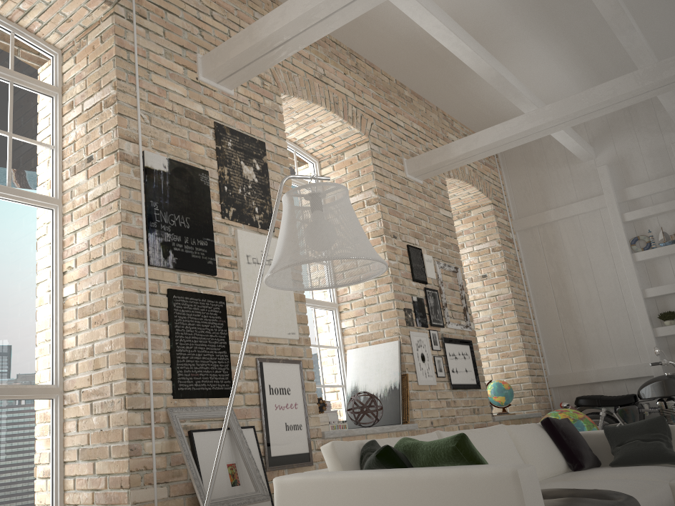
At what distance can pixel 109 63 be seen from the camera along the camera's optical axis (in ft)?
13.4

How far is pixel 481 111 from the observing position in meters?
8.95

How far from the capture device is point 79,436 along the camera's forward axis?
12.0ft

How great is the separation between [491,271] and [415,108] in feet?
8.64

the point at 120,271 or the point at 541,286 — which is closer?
the point at 120,271

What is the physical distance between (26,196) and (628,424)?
443 centimetres

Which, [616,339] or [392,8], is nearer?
[392,8]

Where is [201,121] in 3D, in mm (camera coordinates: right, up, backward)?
(-1001, 975, -4605)

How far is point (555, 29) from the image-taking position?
7.30 meters

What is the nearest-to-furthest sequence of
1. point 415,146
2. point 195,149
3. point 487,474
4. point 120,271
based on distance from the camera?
point 487,474
point 120,271
point 195,149
point 415,146

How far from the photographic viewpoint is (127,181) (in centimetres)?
387

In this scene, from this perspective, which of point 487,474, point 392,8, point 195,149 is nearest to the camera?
point 487,474

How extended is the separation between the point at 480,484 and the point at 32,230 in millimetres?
3149

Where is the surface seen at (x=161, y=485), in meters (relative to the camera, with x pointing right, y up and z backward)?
(-0.99, -1.32, -3.52)

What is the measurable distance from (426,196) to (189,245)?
3.99 m

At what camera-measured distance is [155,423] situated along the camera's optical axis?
358cm

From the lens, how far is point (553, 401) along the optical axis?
9.15 m

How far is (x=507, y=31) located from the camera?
23.5 ft

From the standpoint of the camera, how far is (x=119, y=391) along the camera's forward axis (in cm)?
351

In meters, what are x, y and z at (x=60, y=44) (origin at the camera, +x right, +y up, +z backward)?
(-2.02, 1.53, -4.42)

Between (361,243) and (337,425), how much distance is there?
10.4ft

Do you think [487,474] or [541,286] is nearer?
[487,474]

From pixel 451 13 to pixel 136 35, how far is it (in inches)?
142
